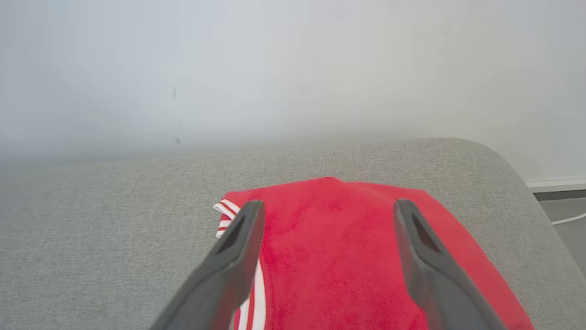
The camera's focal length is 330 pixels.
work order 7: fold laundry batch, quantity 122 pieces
Input: How far off is the garment at (339, 295) from point (452, 186)?
Output: Roughly 21.3 centimetres.
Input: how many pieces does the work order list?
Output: 122 pieces
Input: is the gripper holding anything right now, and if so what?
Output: doesn't look like it, the fingers are open
Input: Depth of the garment at (339, 295) from the viewer?
Output: 21.0 centimetres from the camera.
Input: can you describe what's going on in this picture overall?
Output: a piece of red fabric with some white stripes along its left side is lying on a grey, textured surface with a rounded corner. two dark, blurry gripper fingers reach in from the bottom, and there's a plain pale wall behind it all.
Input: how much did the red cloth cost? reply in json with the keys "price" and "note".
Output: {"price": null, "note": "can't tell the price from a photo"}
